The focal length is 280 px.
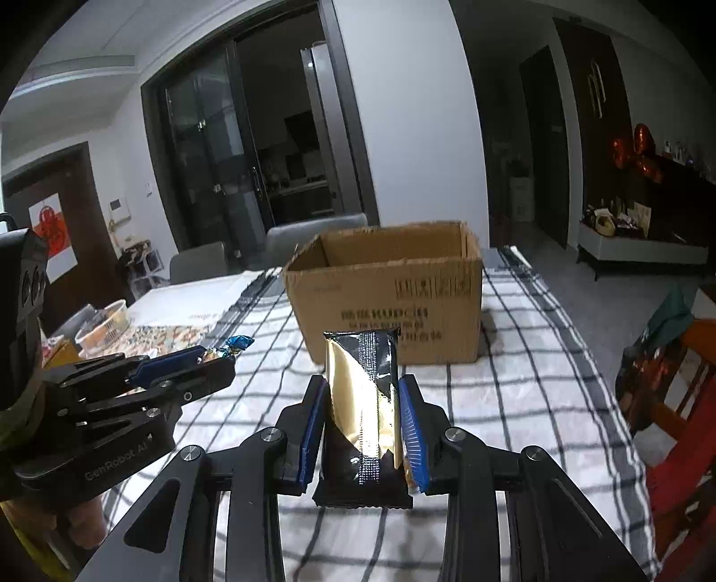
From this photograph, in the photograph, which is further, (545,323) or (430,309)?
(545,323)

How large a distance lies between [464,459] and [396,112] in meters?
1.460

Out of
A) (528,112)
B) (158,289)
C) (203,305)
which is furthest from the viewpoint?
(528,112)

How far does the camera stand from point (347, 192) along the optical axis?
5.108 feet

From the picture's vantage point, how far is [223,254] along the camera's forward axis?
0.884m

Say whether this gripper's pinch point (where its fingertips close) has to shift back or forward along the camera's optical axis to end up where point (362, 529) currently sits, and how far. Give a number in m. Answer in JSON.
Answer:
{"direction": "forward", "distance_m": 0.061}

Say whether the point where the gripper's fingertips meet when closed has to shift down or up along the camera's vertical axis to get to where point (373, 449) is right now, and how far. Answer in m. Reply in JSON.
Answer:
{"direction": "down", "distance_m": 0.019}

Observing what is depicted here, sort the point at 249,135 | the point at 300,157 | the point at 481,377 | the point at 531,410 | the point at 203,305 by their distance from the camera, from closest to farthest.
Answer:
the point at 531,410 < the point at 481,377 < the point at 203,305 < the point at 249,135 < the point at 300,157

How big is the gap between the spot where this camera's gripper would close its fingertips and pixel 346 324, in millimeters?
216

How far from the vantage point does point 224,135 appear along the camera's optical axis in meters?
1.380

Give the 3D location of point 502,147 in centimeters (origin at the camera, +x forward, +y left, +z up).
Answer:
(274.3, -178.3, 205.4)

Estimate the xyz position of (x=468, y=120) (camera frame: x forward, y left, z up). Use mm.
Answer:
(1056, -526, 929)

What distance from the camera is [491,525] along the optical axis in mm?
43

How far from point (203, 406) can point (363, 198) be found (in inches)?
51.47

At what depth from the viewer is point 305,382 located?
375 mm

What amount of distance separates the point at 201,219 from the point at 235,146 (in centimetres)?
63.4

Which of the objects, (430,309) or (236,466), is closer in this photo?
(236,466)

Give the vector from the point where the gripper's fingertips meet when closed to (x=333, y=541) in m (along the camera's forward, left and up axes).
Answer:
(0.053, 0.027, -0.174)

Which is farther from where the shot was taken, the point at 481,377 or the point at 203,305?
the point at 203,305

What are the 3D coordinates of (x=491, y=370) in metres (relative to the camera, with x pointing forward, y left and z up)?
(0.325, -0.167, -0.081)

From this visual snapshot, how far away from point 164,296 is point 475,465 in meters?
1.157

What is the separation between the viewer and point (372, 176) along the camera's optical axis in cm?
132.3

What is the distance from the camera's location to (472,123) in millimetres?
1060

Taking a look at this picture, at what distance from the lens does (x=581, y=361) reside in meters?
0.285

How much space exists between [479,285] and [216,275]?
2.997 ft

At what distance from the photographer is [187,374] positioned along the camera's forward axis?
4.84 inches

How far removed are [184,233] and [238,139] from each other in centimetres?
88.7
